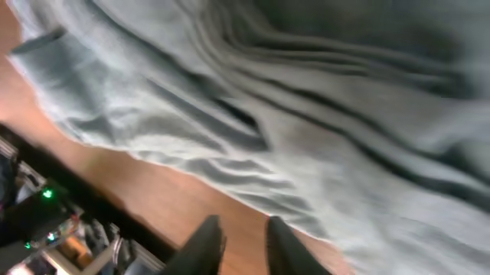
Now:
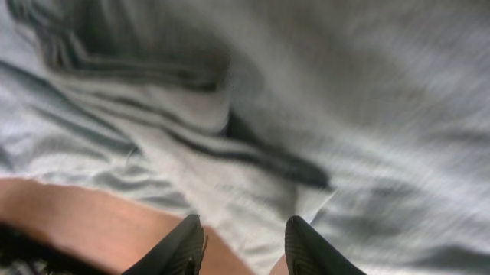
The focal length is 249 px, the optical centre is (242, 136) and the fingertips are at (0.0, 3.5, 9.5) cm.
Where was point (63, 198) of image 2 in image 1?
[147, 174]
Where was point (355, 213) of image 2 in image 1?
out of view
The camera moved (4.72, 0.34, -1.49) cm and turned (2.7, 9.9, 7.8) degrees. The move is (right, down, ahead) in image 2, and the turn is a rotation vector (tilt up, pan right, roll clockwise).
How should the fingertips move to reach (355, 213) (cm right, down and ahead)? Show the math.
In image 1: out of view, so can't triangulate
Estimated depth ≈ 13.3 cm
Right of the camera = (x − centre x) × depth / focal length = (355 − 242) × 13.3 / 249 = 6.0 cm
Down from the camera = (y − centre y) × depth / focal length = (213 − 136) × 13.3 / 249 = 4.1 cm
Offset = (right, down, depth) − fingertips = (6.0, 4.1, 13.3) − (0.0, 3.5, 9.5) = (6.0, 0.6, 3.8) cm
Would the fingertips close on that exact spot? no
